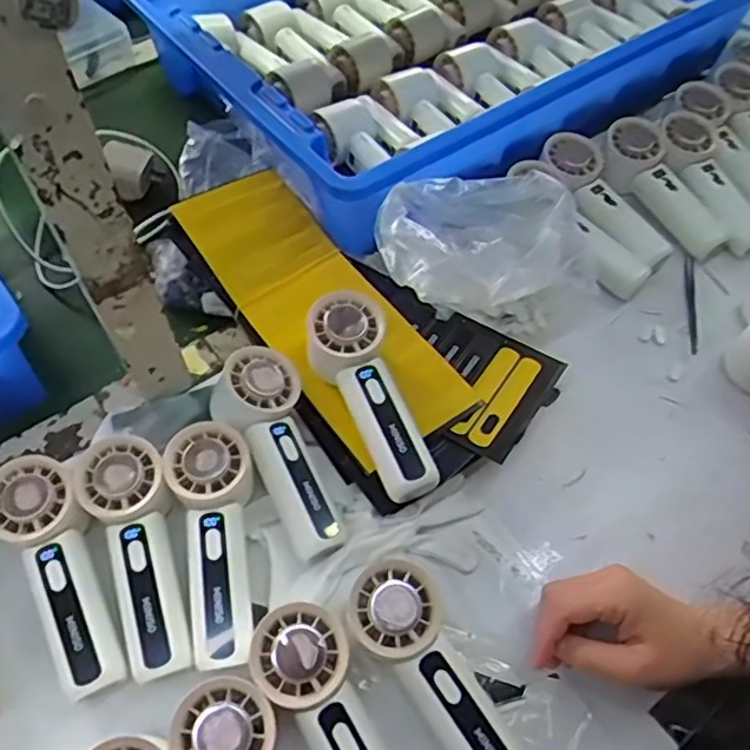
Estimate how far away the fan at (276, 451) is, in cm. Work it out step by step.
Endpoints: (243, 347), (306, 562)
True size ≈ 16.0 cm
Size in pixels = √((306 − 243)² + (562 − 347)²) = 224 px
Focal length ≈ 680 px
Depth = focal length × true size / size in pixels = 680 × 16.0 / 224 = 48.6 cm
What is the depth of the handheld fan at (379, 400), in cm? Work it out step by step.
Endpoints: (330, 292), (404, 503)
True size ≈ 15.9 cm
Size in pixels = √((404 − 330)² + (503 − 292)²) = 224 px
Depth = focal length × true size / size in pixels = 680 × 15.9 / 224 = 48.3 cm
